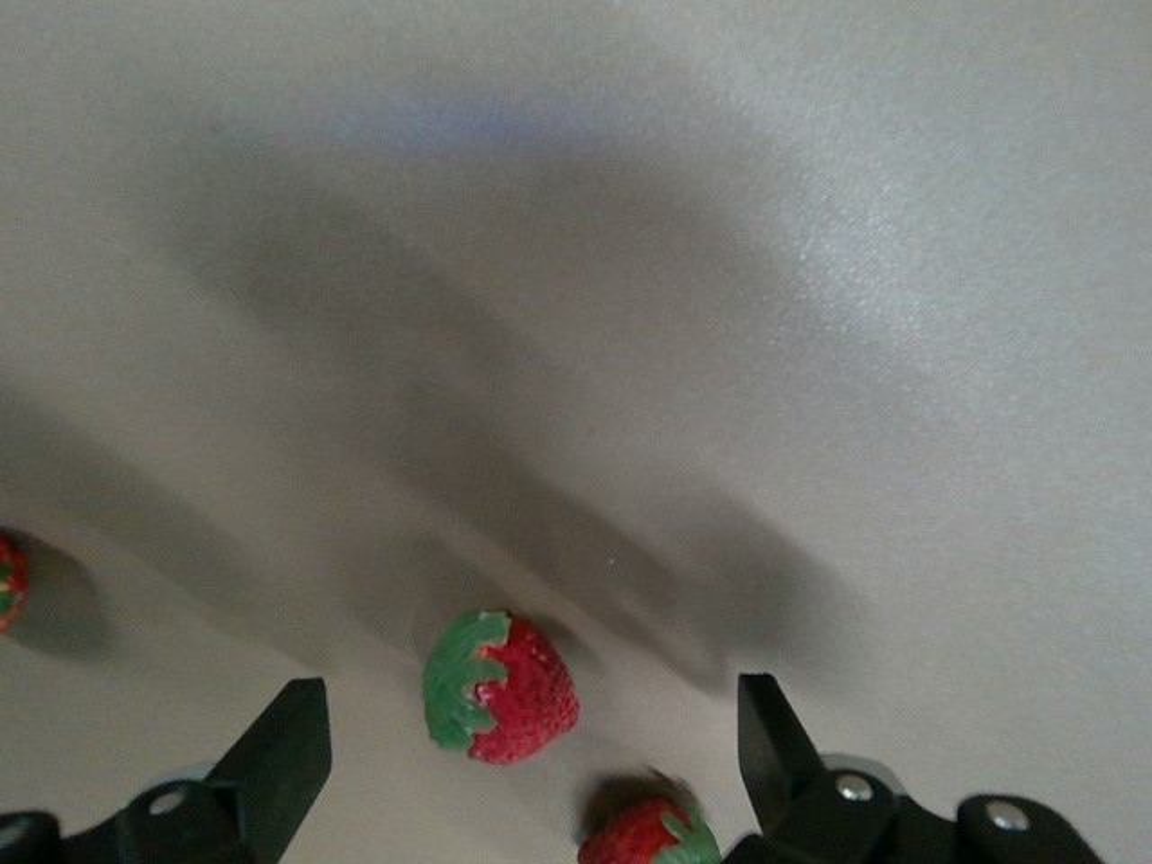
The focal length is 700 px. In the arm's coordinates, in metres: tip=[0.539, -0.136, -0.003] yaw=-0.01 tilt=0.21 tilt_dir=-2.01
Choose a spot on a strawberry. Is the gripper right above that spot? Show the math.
Strawberry: pixel (497, 684)
Going straight down, the gripper lands at: (534, 688)
Error right in the picture ≈ -0.005 m
Error up in the picture ≈ 0.012 m
Picture right, in the arm's axes = (cos(yaw), sin(yaw)) = (cos(-0.01), sin(-0.01)) = (1.000, -0.010)
Picture up, in the arm's axes = (-sin(yaw), cos(yaw)) = (0.010, 1.000)
Move = error right × picture right + error up × picture up = -0.005 × (1.000, -0.010) + 0.012 × (0.010, 1.000) = (-0.005, 0.012) m
Target = tip + move = (0.539, -0.136) + (-0.005, 0.012) = (0.534, -0.124) m
Length of the move = √((-0.005)² + 0.012²) = 0.013 m
Lined up (within 0.02 m)? 0.013 < 0.02, so yes
